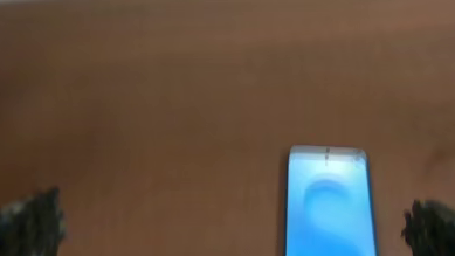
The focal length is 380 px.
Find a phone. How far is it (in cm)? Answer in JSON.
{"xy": [330, 233], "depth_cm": 32.4}
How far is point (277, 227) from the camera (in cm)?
33.5
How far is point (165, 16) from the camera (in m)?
0.527
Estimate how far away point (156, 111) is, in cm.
42.4
